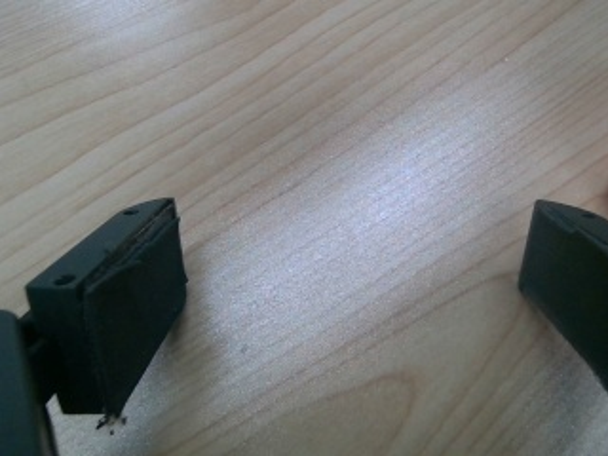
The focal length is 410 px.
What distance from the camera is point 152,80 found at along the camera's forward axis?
13.0 centimetres

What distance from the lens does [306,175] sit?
0.11 meters

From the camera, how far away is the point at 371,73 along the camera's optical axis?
12.9 centimetres

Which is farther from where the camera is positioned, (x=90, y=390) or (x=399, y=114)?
(x=399, y=114)

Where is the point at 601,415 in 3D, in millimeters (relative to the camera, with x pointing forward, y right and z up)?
(86, 65, -41)

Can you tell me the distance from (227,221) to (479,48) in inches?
3.93

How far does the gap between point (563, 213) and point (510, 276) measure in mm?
26

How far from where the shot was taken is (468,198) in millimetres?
110

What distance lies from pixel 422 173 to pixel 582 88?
0.06 metres

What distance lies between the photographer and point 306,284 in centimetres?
10.1

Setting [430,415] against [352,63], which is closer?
[430,415]

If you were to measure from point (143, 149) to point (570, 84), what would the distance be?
13.2cm

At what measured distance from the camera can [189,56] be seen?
0.440ft

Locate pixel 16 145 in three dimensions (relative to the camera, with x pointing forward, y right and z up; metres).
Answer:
(0.121, -0.082, 0.024)

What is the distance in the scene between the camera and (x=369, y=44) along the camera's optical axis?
0.13 metres

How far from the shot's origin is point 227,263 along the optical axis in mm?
104

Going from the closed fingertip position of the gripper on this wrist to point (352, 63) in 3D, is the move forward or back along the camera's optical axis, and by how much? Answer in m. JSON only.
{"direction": "forward", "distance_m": 0.020}

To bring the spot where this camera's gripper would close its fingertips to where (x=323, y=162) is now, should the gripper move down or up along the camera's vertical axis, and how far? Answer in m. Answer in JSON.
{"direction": "up", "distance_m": 0.020}

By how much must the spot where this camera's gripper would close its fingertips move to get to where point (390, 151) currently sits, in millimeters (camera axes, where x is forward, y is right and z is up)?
(6, 9, 24)

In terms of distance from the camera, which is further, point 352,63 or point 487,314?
point 352,63

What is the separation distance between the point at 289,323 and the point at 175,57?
3.67 inches

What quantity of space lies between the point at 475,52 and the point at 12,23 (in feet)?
0.51

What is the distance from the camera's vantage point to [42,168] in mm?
118

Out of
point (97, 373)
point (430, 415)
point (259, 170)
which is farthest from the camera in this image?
point (259, 170)

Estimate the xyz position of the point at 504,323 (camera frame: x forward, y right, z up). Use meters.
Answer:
(0.095, 0.048, -0.023)

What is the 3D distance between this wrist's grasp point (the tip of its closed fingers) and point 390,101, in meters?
0.04

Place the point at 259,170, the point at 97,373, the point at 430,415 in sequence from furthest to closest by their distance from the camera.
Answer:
the point at 259,170
the point at 430,415
the point at 97,373
